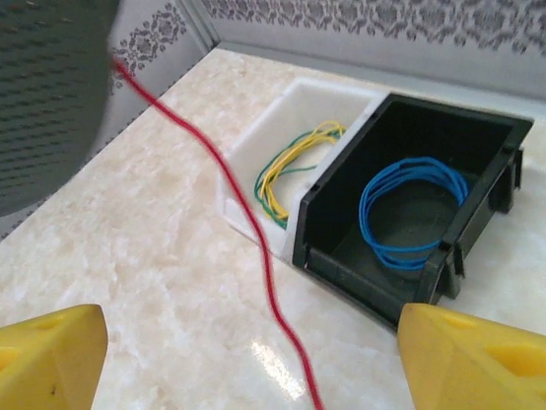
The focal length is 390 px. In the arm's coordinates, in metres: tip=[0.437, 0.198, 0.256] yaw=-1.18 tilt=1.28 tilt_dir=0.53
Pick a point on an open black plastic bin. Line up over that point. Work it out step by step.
Open black plastic bin: at (329, 223)
Going straight down, the gripper lands: below the image
Gap right in the image ~ -0.014 m
Gap up in the image ~ 0.181 m
Image right, in the arm's axes = (cos(yaw), sin(yaw)) = (cos(-1.18), sin(-1.18)) = (0.381, -0.925)
Image up, in the arm's axes = (-sin(yaw), cos(yaw)) = (0.925, 0.381)
Move = gap right * image right + gap up * image up = -0.014 * (0.381, -0.925) + 0.181 * (0.925, 0.381) = (0.162, 0.082) m
Goal = tip + move = (0.437, 0.198) + (0.162, 0.082) = (0.599, 0.280) m
Distance to move = sqrt(0.162**2 + 0.082**2) = 0.182 m
Lined up before moving (within 0.02 m)? 0.182 >= 0.02, so no
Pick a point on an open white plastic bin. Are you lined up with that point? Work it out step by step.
Open white plastic bin: at (324, 100)
Going straight down, the gripper lands: below the image
Gap right in the image ~ 0.012 m
Gap up in the image ~ 0.327 m
Image right, in the arm's axes = (cos(yaw), sin(yaw)) = (cos(-1.18), sin(-1.18)) = (0.381, -0.925)
Image up, in the arm's axes = (-sin(yaw), cos(yaw)) = (0.925, 0.381)
Move = gap right * image right + gap up * image up = 0.012 * (0.381, -0.925) + 0.327 * (0.925, 0.381) = (0.307, 0.113) m
Goal = tip + move = (0.437, 0.198) + (0.307, 0.113) = (0.744, 0.311) m
Distance to move = sqrt(0.307**2 + 0.113**2) = 0.327 m
Lined up (within 0.02 m)? 0.327 >= 0.02, so no
